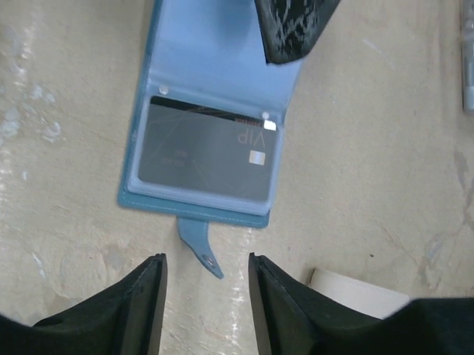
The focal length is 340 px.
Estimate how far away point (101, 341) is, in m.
0.063
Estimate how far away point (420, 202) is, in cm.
27.5
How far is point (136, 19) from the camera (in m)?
0.219
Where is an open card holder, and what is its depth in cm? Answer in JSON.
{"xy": [204, 70], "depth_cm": 21.7}
